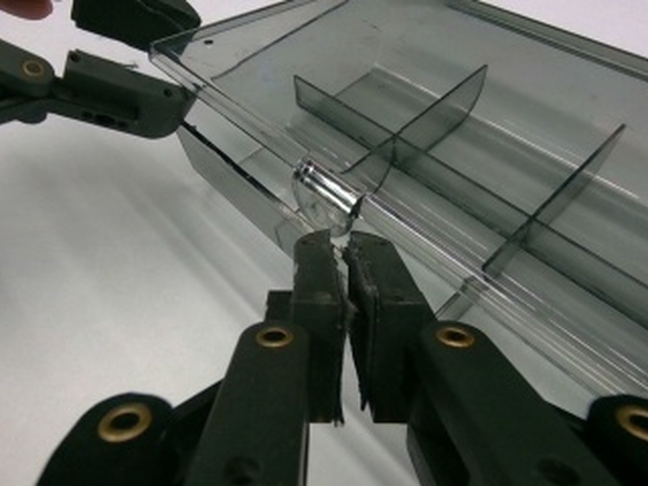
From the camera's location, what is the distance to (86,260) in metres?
0.18

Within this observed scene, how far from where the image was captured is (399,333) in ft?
0.25

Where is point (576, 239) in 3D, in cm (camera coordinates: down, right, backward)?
(-0.1, 9.5, -17.0)

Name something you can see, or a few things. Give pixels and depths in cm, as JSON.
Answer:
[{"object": "lid", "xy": [521, 130], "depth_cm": 20.1}]

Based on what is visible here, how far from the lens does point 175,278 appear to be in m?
0.17

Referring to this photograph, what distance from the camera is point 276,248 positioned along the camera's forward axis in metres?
0.18

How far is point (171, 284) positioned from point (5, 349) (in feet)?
0.22

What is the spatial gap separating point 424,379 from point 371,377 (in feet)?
0.04

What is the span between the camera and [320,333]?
0.247ft

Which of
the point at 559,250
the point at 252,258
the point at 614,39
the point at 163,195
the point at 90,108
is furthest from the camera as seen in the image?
the point at 614,39

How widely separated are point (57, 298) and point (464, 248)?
0.16m

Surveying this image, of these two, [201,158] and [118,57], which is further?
[118,57]

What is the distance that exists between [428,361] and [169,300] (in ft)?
0.41

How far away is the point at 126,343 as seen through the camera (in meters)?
0.16

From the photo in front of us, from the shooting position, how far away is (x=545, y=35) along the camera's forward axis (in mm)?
169

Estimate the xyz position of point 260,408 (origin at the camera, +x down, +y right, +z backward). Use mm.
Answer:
(21, -8, -56)

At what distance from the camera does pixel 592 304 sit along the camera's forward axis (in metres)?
0.15

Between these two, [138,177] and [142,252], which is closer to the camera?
[142,252]
